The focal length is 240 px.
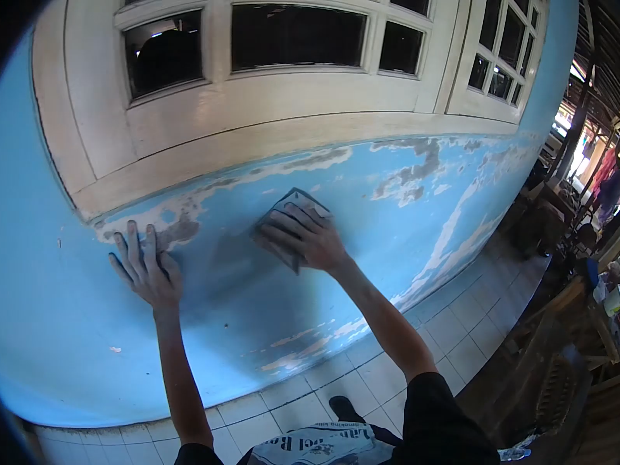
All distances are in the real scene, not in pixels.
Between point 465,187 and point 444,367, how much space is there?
53.28 inches

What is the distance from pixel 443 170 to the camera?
0.502 metres

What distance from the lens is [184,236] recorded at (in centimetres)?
30.1

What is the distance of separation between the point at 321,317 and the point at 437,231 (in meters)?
0.514

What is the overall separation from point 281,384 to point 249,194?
1.380 metres

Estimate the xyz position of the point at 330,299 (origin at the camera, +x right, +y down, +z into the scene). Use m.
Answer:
(0.060, 0.199, 0.690)

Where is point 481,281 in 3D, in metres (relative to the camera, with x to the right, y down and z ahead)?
(1.559, 0.449, 1.732)

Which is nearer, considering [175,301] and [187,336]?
[175,301]

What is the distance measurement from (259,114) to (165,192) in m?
0.143

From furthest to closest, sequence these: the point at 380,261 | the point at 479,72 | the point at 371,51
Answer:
the point at 380,261, the point at 479,72, the point at 371,51

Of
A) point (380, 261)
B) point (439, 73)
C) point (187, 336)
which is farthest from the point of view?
point (380, 261)

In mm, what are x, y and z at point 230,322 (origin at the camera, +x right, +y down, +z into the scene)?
(-195, 213, 523)

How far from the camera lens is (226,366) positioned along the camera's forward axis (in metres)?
0.701

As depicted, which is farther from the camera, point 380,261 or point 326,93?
point 380,261

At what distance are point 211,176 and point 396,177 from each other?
33.8 cm

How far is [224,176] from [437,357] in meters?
1.738

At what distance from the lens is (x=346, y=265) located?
413mm

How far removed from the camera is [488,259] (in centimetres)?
184.1

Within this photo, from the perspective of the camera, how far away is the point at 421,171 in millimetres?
460

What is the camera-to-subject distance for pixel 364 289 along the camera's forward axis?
40.2cm

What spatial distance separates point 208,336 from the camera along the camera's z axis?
0.521m

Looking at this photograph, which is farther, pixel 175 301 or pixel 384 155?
pixel 384 155

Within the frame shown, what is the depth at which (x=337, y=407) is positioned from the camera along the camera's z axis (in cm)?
112.5
